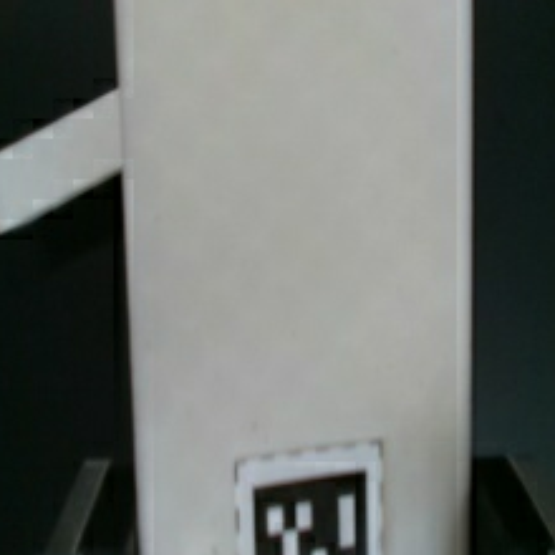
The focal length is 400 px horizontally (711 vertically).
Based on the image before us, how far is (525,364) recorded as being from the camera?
0.250 metres

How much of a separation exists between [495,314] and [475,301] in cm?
1.4

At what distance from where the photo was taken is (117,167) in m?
0.191

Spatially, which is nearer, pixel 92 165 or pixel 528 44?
pixel 92 165

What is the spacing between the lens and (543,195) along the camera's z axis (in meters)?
0.239

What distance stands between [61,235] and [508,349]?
26.7 centimetres

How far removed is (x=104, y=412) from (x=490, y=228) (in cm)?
23.7

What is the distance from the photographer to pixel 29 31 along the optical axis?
21.1 centimetres

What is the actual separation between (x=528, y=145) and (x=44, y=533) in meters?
0.317

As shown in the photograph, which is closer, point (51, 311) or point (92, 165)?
point (92, 165)

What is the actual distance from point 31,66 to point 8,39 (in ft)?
0.046

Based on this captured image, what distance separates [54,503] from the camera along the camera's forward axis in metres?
0.240

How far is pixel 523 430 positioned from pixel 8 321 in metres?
0.313

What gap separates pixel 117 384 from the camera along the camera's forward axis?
9.24 inches

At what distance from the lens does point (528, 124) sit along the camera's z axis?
233 mm

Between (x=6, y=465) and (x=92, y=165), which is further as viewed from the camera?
(x=6, y=465)

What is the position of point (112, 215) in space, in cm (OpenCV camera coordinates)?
(-9.2, -1.9, 22.4)

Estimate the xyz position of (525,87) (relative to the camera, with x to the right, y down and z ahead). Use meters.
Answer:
(0.144, -0.062, 0.231)

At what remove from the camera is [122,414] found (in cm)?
23.7

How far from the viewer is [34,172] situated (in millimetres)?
190

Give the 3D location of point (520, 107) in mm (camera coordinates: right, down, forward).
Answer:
(142, -56, 232)
